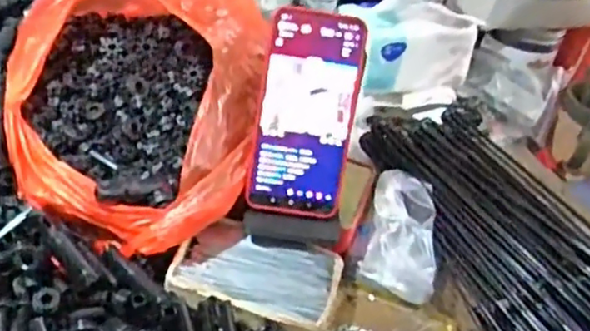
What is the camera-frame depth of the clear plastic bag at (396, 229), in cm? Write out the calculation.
Opposite edges: (419, 179), (392, 294)
Real size across the line of sight ≈ 10.3 cm
Size in the image = √((419 − 392)² + (294 − 179)²) = 118 px
Focal length ≈ 650 px
Distance = focal length × real size ÷ size in the image = 650 × 10.3 ÷ 118 = 56.7 cm
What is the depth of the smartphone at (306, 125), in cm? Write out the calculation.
Opposite edges: (325, 11), (290, 215)
Real size across the line of sight ≈ 16.7 cm
Size in the image = √((325 − 290)² + (215 − 11)²) = 207 px
Distance = focal length × real size ÷ size in the image = 650 × 16.7 ÷ 207 = 52.4 cm
